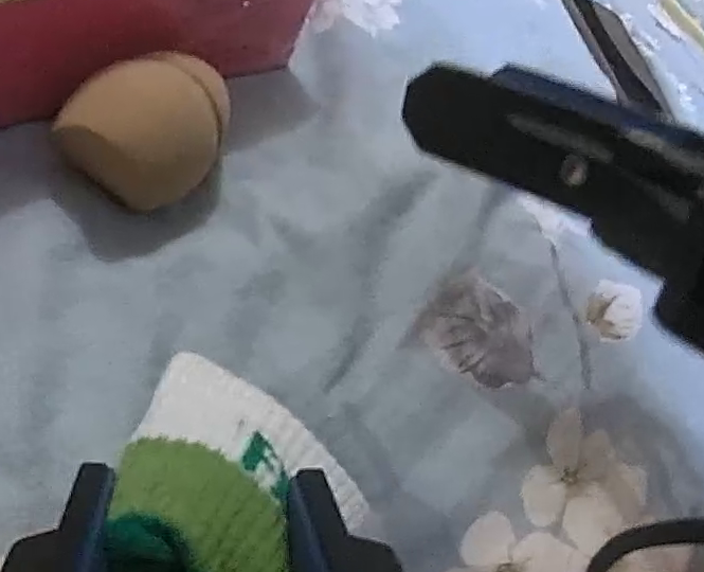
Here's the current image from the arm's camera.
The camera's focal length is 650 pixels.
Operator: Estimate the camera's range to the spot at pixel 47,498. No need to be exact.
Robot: That's 4 in.
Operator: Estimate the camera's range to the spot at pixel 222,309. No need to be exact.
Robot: That's 6 in.
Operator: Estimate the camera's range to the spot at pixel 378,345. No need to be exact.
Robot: That's 7 in.
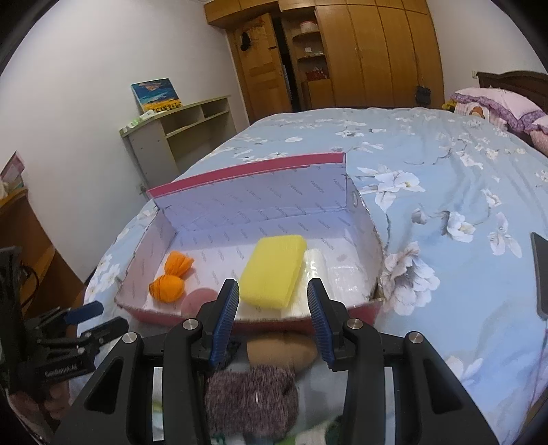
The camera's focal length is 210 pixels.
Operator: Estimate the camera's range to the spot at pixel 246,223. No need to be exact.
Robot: That's 12 in.
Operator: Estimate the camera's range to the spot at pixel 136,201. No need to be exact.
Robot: That's 54 in.
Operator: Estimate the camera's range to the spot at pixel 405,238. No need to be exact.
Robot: That's 8 in.
